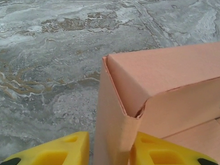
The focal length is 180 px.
Prompt: Which horizontal and vertical shift centers the end effector on the box seen at x=172, y=69?
Response: 1.2in to the right, then 1.5in up

